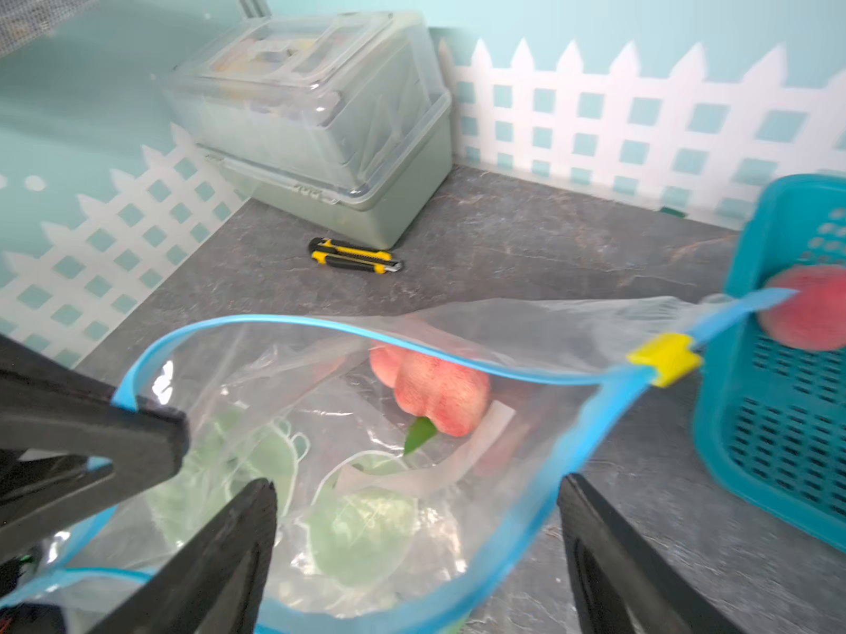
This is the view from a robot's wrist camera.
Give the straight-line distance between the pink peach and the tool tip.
~231 mm
